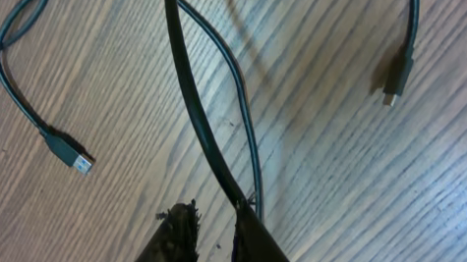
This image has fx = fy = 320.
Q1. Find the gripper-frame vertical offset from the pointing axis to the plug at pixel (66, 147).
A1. down 6.0 cm

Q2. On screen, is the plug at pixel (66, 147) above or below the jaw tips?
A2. above

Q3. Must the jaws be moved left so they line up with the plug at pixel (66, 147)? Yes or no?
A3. yes

